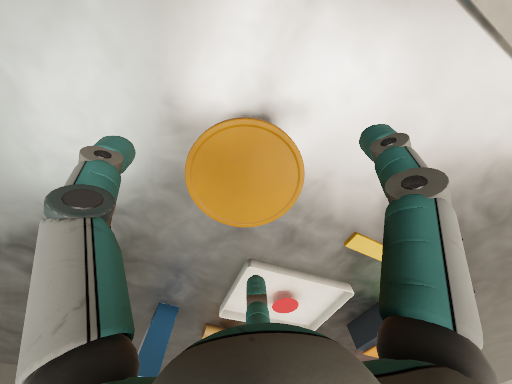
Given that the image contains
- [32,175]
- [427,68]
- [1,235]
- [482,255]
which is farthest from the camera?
[482,255]

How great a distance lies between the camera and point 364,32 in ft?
0.60

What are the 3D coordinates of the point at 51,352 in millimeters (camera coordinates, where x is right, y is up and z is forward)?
(-47, -37, 44)

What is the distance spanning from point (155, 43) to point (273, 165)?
0.16 metres

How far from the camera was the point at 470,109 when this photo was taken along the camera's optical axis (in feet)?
0.73

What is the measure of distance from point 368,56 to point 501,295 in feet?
2.02

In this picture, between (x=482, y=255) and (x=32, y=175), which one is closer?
(x=32, y=175)

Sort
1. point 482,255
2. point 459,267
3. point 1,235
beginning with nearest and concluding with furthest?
1. point 459,267
2. point 1,235
3. point 482,255

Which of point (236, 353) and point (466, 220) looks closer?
point (236, 353)

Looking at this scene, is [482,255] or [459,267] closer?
[459,267]

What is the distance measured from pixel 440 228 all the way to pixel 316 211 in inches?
8.77

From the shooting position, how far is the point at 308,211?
28.4 centimetres

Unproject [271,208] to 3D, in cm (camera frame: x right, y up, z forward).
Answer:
(1.8, -1.9, 21.9)

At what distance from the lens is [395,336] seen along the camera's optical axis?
1.97 inches

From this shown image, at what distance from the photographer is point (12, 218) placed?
266mm

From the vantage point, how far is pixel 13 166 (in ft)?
0.75

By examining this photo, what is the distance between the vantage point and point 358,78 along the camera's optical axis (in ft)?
0.66

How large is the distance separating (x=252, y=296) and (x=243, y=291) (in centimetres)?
20.1

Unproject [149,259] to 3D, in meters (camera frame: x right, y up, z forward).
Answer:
(-0.178, -0.113, 0.317)

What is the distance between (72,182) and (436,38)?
314 mm

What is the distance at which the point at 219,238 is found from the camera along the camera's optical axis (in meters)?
0.30

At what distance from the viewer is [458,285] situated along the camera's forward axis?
52 mm

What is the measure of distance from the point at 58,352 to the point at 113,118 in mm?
230
